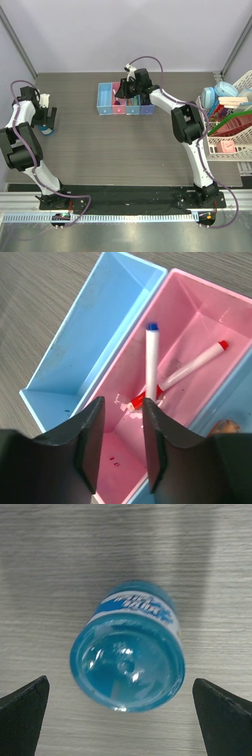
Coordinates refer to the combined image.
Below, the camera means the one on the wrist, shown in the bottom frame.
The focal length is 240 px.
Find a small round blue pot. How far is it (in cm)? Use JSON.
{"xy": [127, 647], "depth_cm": 12.5}
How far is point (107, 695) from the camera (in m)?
0.142
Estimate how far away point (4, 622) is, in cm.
20.9
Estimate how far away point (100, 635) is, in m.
0.124
